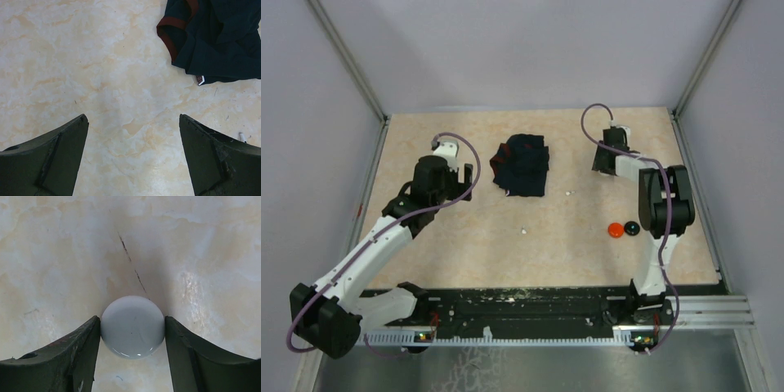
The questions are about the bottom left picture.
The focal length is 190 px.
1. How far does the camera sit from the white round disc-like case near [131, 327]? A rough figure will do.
It's about 13 cm away.
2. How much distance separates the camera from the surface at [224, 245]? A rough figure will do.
The depth is 14 cm.
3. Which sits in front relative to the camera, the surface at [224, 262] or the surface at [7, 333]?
It's the surface at [224, 262].
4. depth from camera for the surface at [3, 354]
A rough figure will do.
Looks like 17 cm.
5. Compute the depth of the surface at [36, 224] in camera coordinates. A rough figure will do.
It's about 15 cm away.
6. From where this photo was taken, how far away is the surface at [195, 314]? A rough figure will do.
Looks like 15 cm.
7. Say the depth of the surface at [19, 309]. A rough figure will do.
Somewhere near 16 cm.
